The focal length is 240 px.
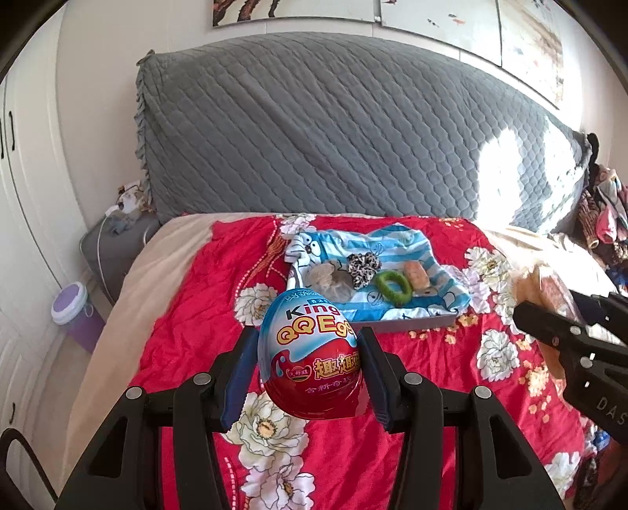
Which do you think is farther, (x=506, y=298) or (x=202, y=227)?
(x=202, y=227)

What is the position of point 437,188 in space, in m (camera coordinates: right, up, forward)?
(0.429, 0.272, 0.717)

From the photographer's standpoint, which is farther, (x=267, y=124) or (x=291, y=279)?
(x=267, y=124)

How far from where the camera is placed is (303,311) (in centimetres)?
11.4

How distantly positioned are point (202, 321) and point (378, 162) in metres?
0.645

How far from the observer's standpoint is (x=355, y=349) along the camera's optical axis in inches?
4.19

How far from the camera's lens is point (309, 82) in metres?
0.541

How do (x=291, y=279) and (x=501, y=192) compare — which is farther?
(x=501, y=192)

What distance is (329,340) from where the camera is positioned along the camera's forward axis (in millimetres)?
103

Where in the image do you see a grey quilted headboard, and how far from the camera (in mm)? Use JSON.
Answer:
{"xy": [334, 137], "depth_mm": 638}

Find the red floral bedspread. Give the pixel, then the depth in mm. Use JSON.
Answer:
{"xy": [188, 334], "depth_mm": 374}

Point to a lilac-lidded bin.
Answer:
[73, 310]

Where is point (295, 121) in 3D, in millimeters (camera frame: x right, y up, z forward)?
(-46, 423, 605)

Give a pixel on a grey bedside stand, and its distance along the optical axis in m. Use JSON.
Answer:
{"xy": [114, 243], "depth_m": 0.701}

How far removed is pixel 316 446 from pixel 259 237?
480mm

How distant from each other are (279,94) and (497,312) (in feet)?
2.564

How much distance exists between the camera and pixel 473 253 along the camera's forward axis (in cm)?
53.9

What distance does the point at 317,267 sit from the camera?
0.459 meters

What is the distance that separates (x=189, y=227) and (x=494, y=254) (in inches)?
34.79

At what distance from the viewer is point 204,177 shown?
67.4cm

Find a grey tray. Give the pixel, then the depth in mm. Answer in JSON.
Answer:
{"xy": [412, 324], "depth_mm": 391}

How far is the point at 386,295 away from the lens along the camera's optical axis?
449 millimetres

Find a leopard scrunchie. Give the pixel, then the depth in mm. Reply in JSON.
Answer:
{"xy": [363, 265], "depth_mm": 485}
